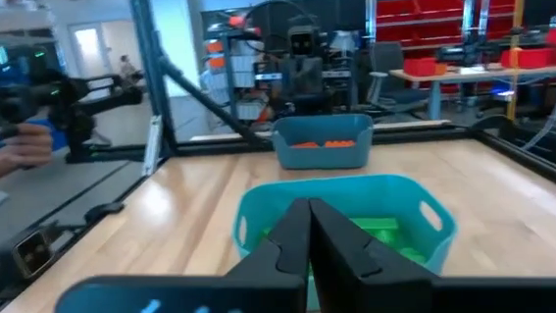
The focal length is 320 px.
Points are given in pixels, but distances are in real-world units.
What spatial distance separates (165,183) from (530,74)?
2.79 m

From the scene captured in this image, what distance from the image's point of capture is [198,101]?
74.5 cm

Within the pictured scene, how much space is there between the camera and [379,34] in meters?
4.50

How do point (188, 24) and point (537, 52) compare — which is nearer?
point (537, 52)

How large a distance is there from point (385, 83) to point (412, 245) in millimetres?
3714

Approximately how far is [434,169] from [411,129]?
0.745 ft

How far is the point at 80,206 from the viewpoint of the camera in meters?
0.55

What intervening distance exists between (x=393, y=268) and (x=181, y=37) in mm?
4625

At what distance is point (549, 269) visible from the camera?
0.33m

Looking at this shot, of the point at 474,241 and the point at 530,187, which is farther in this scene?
the point at 530,187

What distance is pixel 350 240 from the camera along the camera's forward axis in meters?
0.07

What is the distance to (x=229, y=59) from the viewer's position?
2.76 meters

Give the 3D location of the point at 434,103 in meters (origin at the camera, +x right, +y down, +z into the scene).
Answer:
(1.388, -0.469, 2.815)

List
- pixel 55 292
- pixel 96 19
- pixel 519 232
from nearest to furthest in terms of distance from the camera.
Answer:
pixel 55 292 < pixel 519 232 < pixel 96 19

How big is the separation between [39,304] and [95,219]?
181 millimetres

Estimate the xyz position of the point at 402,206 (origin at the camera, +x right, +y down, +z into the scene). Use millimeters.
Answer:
(155, 62, 396)

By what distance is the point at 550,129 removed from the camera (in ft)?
9.06

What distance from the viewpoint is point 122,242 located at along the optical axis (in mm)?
436

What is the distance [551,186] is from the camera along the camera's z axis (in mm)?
484

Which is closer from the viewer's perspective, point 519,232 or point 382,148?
point 519,232

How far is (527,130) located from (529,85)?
1.46 metres

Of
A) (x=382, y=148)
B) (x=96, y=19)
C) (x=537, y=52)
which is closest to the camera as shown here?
(x=382, y=148)

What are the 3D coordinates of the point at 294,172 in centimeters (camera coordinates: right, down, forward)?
(3.2, 3.1, 62.5)
